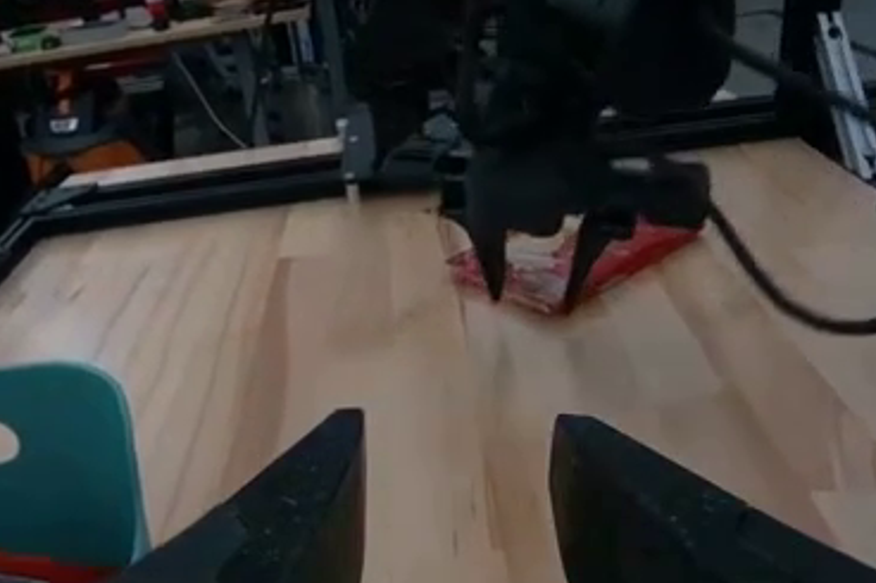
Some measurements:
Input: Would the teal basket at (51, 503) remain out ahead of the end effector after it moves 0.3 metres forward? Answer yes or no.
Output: no
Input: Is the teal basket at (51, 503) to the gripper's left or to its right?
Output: left
